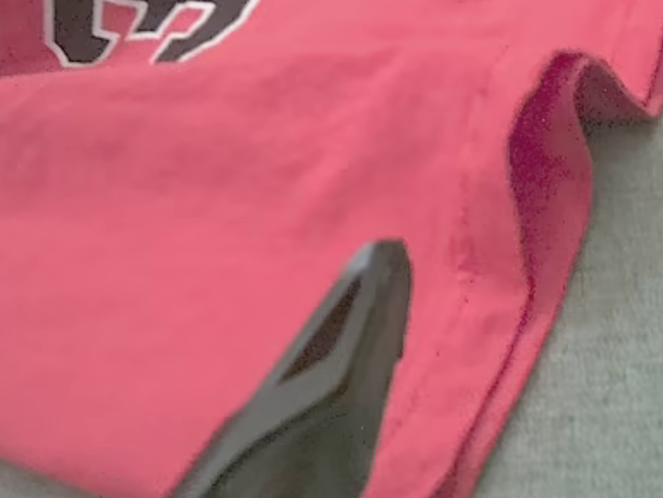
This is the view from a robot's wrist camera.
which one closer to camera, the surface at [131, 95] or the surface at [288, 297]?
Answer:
In the depth comparison of the surface at [131, 95] and the surface at [288, 297], the closer one is the surface at [288, 297].
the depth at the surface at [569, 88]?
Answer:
The z-distance from the camera to the surface at [569, 88] is 16.8 centimetres.
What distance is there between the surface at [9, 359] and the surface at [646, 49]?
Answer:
Taking depth into account, the surface at [9, 359] and the surface at [646, 49] are 16.1 centimetres apart.
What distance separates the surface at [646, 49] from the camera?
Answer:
The surface at [646, 49] is at a depth of 20.5 centimetres.
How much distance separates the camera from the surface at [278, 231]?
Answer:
Relative to the camera, the surface at [278, 231] sits at a depth of 19.9 centimetres.
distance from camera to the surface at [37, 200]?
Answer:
The camera sees the surface at [37, 200] at a depth of 23.8 centimetres.
